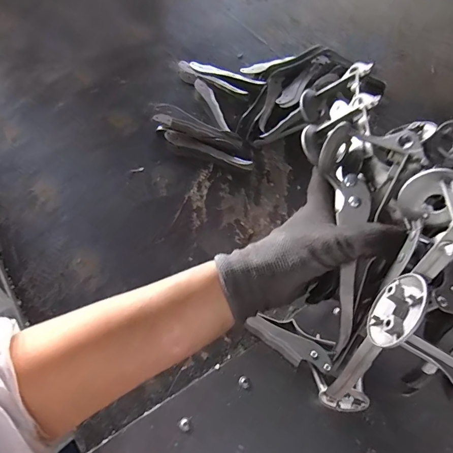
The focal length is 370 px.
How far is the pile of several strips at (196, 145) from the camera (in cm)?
54.0
